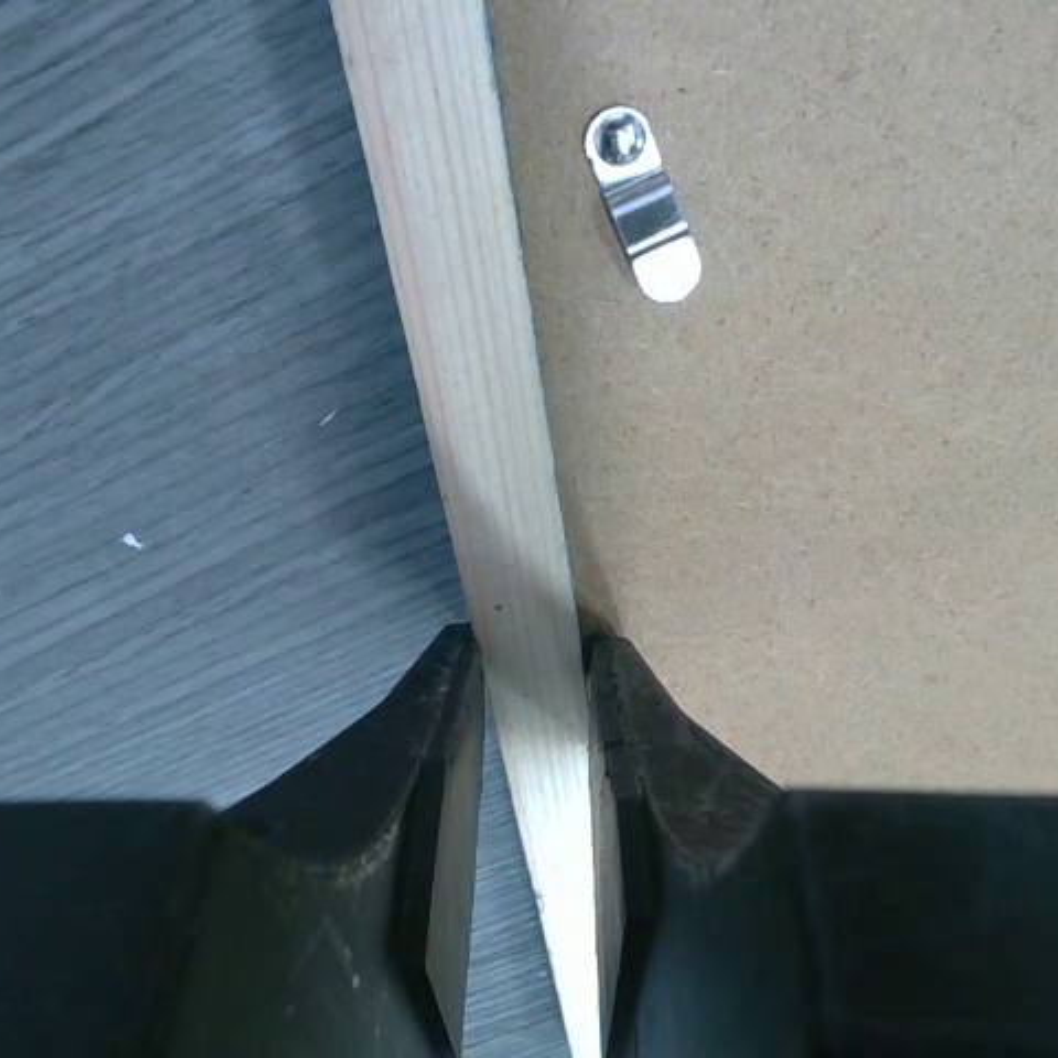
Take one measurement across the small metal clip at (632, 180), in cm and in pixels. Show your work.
True size ≈ 2.4 cm
Endpoints: (606, 111), (679, 298)
Size in pixels = √((679 - 606)² + (298 - 111)²) = 201 px
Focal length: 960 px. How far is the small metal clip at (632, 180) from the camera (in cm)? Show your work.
Depth = focal length × true size / size in pixels = 960 × 2.4 / 201 = 11.5 cm
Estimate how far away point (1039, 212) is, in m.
0.122
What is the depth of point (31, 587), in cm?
14.4
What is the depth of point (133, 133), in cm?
11.1
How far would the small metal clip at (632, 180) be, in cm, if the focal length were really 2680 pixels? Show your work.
Depth = focal length × true size / size in pixels = 2680 × 2.4 / 201 = 32.0 cm
